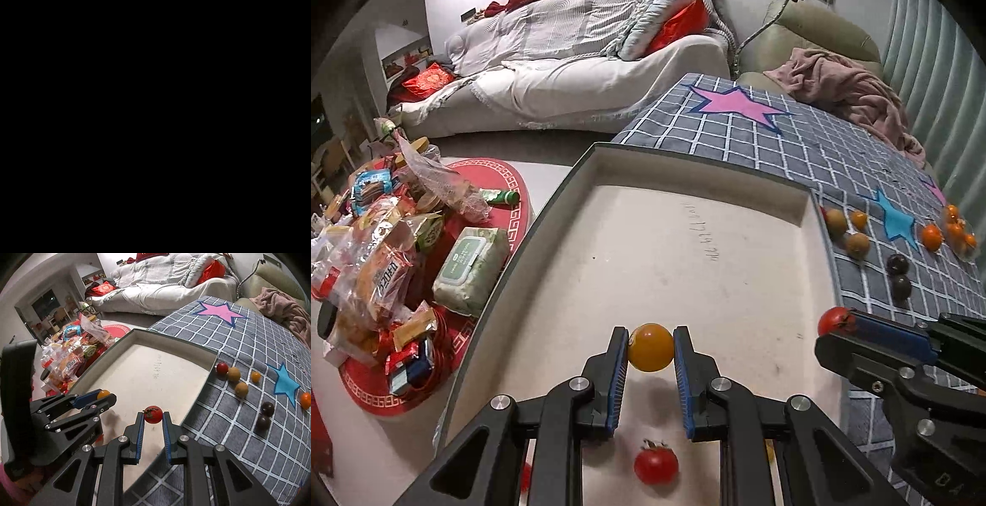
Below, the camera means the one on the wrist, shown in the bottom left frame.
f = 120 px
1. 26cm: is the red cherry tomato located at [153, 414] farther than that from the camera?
nope
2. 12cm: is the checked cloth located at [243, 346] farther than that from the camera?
yep
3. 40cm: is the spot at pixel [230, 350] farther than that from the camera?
nope
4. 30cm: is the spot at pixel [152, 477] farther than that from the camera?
nope
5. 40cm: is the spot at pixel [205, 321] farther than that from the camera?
nope
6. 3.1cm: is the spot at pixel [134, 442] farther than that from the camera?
yep
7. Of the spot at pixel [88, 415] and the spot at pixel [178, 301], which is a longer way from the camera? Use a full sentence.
Of the spot at pixel [88, 415] and the spot at pixel [178, 301], the one sitting further away is the spot at pixel [178, 301].
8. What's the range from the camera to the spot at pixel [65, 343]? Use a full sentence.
The z-distance from the camera to the spot at pixel [65, 343] is 54cm.
